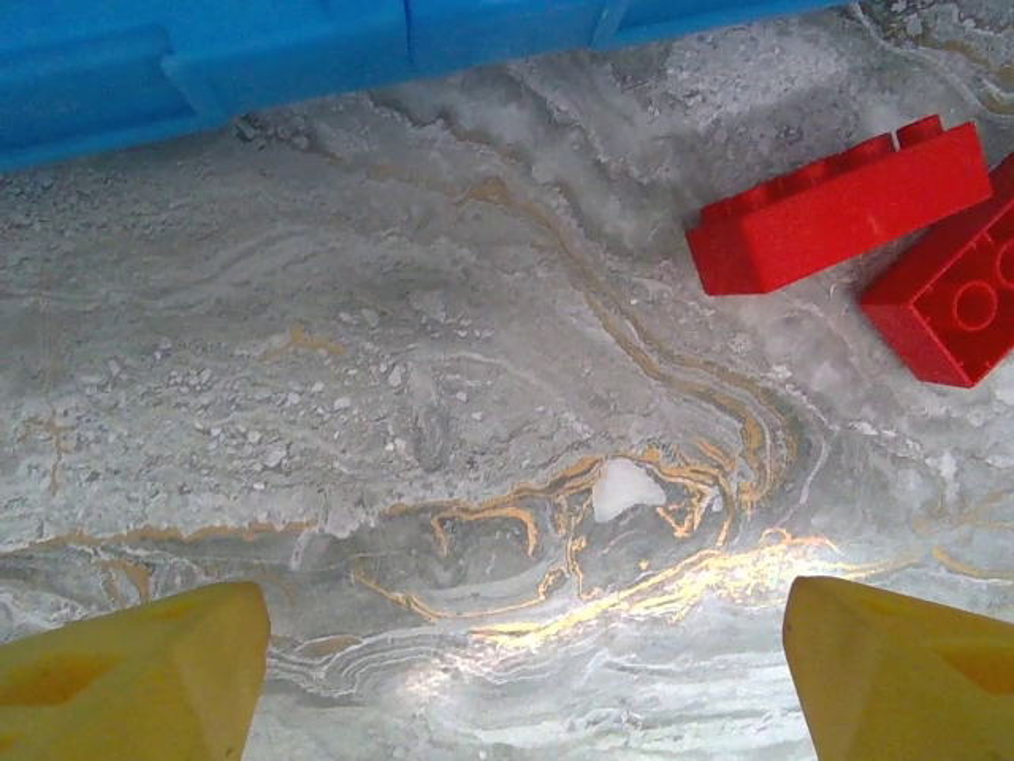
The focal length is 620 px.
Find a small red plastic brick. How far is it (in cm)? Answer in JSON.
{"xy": [853, 202], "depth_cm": 14.5}
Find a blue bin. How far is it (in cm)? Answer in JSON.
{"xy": [100, 75], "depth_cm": 10.4}
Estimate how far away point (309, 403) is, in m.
0.16
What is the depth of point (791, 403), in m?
0.18
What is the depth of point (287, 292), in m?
0.16
